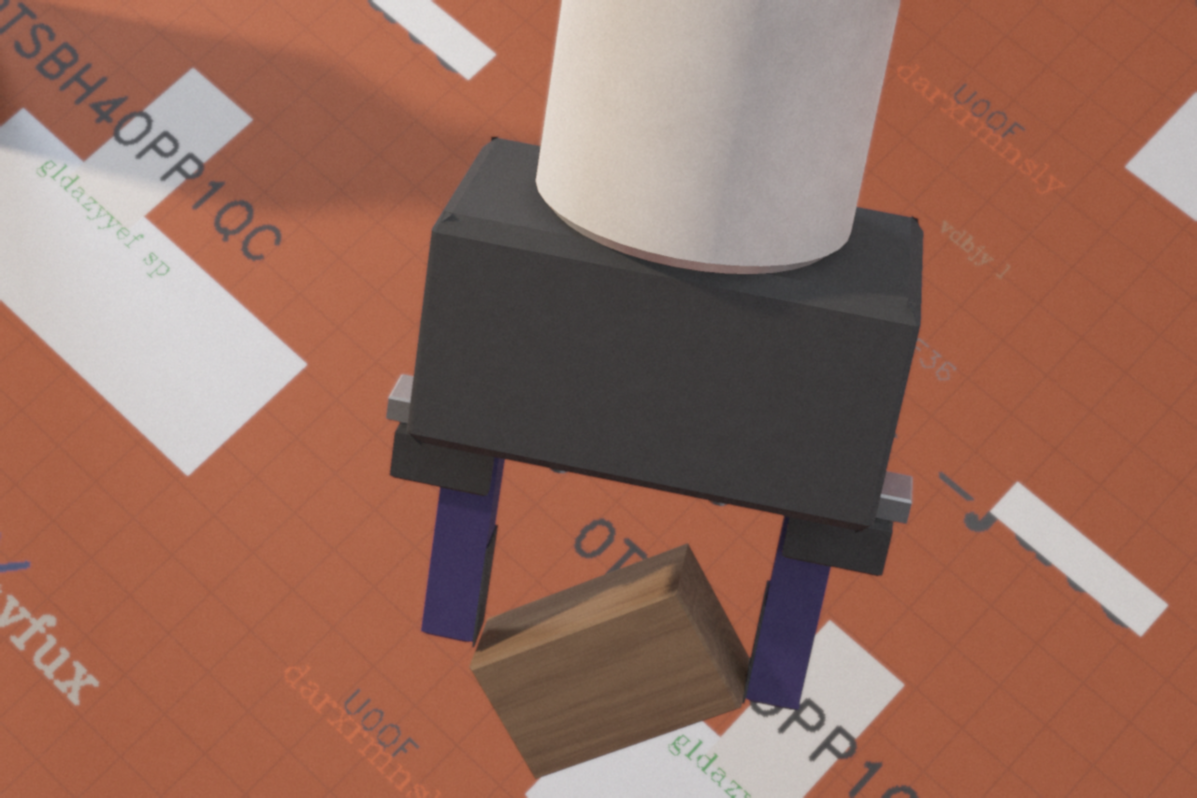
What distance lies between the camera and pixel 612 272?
16.69 inches

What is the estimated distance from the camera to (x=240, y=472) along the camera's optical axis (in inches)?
28.97

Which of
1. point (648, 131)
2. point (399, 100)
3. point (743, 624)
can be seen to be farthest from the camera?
point (399, 100)

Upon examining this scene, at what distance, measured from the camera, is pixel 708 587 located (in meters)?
0.49

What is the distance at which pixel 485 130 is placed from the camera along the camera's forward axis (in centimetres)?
78.5

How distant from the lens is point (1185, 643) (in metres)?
0.71

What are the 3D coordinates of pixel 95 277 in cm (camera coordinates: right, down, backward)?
(-17.8, -4.3, -76.5)

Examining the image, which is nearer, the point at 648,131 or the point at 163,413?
the point at 648,131

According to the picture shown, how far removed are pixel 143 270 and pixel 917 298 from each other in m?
0.41

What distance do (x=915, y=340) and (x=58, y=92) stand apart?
46.6 cm

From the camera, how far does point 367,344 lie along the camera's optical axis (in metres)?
0.75

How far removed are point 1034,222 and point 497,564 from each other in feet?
0.75

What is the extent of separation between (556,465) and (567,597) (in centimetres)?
6.0

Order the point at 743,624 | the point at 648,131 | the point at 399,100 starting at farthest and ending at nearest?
the point at 399,100 > the point at 743,624 > the point at 648,131

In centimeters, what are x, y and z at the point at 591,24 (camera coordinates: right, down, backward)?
(-0.1, -7.1, -40.9)

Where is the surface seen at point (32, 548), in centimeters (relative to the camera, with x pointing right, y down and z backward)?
(-19.1, 5.0, -72.7)

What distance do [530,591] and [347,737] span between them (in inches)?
3.02

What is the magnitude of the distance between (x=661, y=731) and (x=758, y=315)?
11.2 centimetres

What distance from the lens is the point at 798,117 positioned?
40.6 centimetres

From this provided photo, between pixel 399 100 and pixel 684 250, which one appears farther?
pixel 399 100

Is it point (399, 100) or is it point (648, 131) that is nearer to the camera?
point (648, 131)

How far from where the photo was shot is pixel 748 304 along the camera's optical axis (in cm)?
42.2

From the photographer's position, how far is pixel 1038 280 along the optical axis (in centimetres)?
75.9
